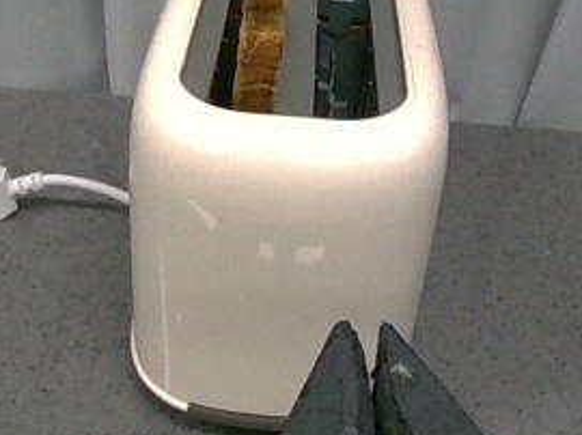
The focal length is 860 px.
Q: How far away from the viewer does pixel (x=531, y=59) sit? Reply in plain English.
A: Around 61 centimeters.
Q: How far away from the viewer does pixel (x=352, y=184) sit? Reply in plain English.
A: Around 31 centimeters.
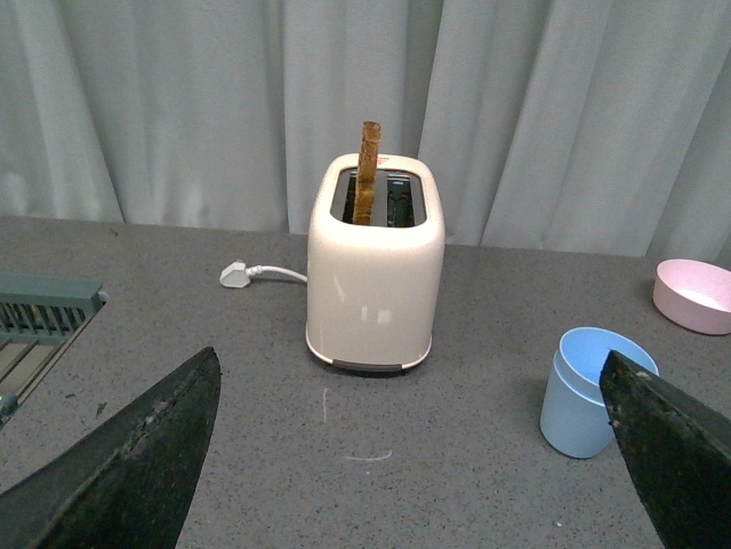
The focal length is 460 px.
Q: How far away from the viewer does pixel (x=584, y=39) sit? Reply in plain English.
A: Around 54 centimeters.
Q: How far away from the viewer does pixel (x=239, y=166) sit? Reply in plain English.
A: Around 67 centimeters.
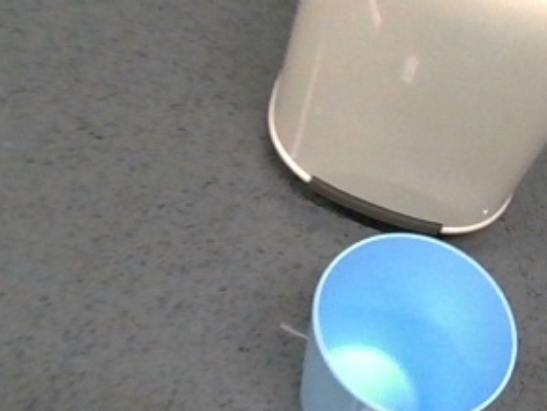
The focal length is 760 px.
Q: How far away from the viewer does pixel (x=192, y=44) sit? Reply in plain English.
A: Around 44 centimeters.
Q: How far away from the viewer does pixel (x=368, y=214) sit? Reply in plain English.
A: Around 38 centimeters.
